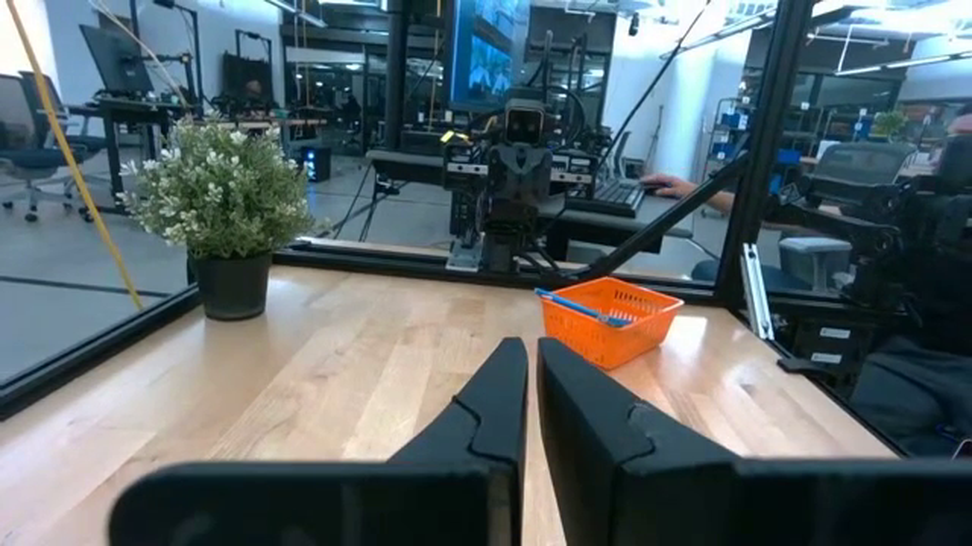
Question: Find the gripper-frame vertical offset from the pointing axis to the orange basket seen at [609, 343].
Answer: down 0.188 m

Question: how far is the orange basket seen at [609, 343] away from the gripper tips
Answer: ~0.430 m

